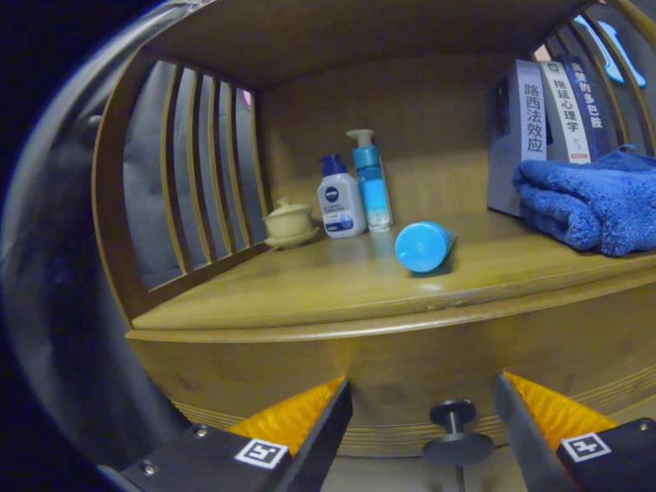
[request] Now find how far pixel (303, 316) is from pixel (396, 434). Use centimetres.
[reply] They're about 10.2 centimetres apart.
[request] Please tell me the depth of the blue pump bottle seen at (372, 177) as seen from the camera. Use centimetres.
[reply] Roughly 40.2 centimetres from the viewpoint.
[request] Which one is closer to the lens, pixel (481, 180) or pixel (473, 317), in this image?
[reply] Looks like pixel (473, 317).
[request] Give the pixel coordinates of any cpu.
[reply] I can't spot any cpu.
[request] Give the pixel coordinates of the closed drawer.
[reply] (417, 367)
[request] When you look at this picture and think about how far things are from the camera, which would you say is nearer, pixel (216, 191) or the folded blue towel?
[reply] The folded blue towel is closer to the camera.
[request] Where in the image can you see a white bottle?
[reply] (341, 199)
